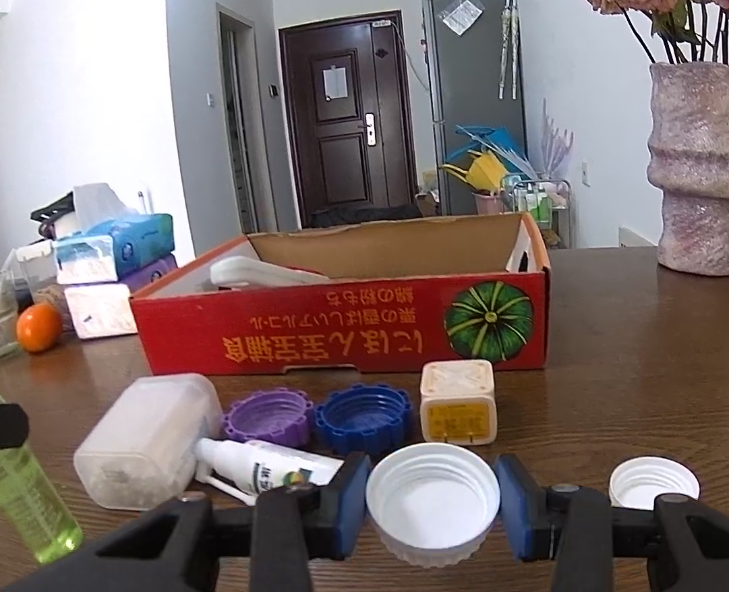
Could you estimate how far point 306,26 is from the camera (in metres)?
4.269

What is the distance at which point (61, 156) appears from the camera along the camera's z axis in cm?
266.8

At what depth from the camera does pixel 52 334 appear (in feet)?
1.739

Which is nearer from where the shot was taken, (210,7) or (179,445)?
(179,445)

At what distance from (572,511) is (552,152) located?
238.0cm

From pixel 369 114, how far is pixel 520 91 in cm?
201.3

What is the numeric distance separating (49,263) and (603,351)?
62.9 centimetres

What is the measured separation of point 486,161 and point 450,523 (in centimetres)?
257.7

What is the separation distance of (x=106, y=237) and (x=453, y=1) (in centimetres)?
281.4

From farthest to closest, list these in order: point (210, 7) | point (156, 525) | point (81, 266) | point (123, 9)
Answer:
point (210, 7) → point (123, 9) → point (81, 266) → point (156, 525)

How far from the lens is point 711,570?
0.166 ft

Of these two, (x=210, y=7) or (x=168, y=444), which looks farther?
(x=210, y=7)

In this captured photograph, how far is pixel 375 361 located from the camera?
34.8 cm

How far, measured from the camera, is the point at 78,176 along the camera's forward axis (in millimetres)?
2698

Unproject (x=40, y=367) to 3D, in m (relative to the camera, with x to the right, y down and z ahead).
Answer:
(-0.370, 0.069, 0.477)

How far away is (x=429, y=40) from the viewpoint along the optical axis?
273.2 centimetres

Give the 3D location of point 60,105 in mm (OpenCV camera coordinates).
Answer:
(-1937, -1224, 2571)

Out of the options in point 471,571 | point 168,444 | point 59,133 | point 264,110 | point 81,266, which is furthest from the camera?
point 264,110

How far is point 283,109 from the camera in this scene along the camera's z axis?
4554 millimetres

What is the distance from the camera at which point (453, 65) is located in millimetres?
2752

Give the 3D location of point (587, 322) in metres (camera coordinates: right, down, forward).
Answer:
(0.183, 0.020, 0.385)

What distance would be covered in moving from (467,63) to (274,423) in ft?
9.603

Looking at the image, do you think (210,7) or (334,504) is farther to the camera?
(210,7)
